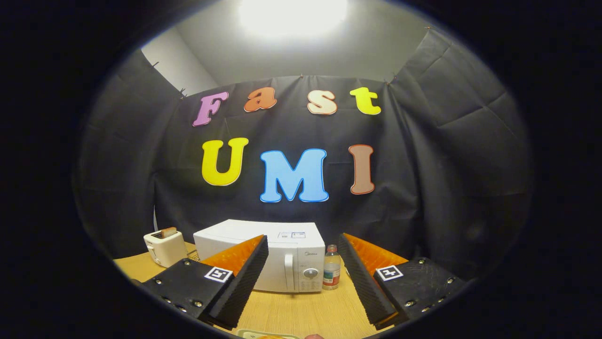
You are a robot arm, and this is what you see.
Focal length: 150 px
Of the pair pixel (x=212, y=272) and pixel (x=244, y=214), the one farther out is pixel (x=244, y=214).
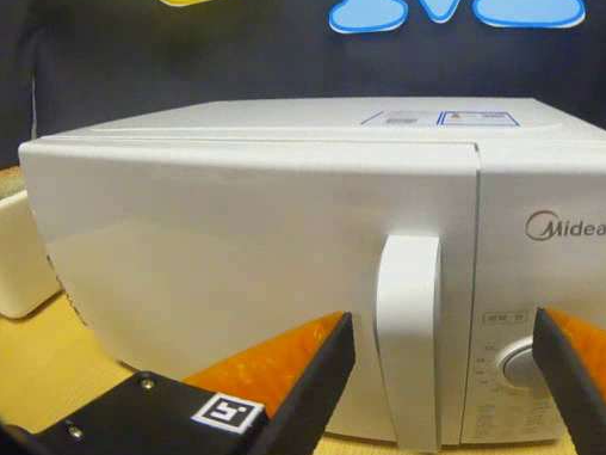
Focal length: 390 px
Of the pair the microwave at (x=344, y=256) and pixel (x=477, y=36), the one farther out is pixel (x=477, y=36).
